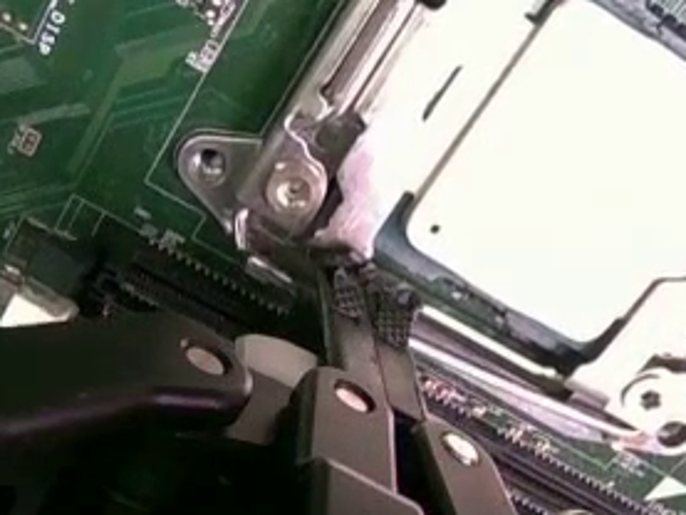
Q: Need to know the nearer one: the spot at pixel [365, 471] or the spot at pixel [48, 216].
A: spot at pixel [365, 471]
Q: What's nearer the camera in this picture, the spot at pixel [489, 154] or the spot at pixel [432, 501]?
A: spot at pixel [432, 501]
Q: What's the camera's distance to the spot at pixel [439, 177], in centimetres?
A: 14.7
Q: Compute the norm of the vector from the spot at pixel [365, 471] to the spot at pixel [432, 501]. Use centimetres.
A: 1.3
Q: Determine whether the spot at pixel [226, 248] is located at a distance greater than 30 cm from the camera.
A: no
